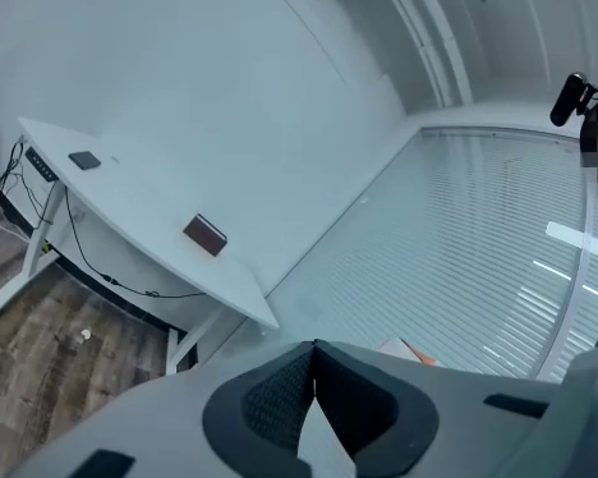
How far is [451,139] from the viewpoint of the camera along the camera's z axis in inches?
40.02

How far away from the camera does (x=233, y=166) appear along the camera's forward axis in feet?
3.623

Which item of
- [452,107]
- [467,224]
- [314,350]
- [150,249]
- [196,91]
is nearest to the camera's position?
[314,350]

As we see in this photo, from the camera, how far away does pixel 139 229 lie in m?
0.550

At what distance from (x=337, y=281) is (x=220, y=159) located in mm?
954

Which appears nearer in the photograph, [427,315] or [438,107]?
[427,315]

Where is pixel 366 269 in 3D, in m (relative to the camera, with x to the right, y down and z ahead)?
(0.304, 0.136, 0.839)

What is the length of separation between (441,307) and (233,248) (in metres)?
1.175

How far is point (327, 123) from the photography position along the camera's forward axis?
1253 mm

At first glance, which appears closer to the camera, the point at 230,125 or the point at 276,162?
the point at 230,125

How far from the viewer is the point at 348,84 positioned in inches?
47.89

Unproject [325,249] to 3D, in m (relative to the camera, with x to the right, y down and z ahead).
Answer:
(0.150, 0.062, 1.096)

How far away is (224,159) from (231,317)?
97.2 centimetres

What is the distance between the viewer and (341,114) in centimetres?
127.2

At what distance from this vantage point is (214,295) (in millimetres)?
660

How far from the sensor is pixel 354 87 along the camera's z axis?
4.070ft

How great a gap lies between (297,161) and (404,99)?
1.275 meters

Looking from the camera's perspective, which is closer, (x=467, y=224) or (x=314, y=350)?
(x=314, y=350)

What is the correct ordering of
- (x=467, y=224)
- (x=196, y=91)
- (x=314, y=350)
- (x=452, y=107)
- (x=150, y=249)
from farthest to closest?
(x=452, y=107), (x=196, y=91), (x=467, y=224), (x=150, y=249), (x=314, y=350)

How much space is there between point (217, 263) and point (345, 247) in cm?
66.8

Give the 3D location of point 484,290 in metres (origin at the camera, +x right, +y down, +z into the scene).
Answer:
(0.608, 0.166, 0.469)

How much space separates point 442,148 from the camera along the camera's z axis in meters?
1.017

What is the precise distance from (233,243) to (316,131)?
3.119 ft
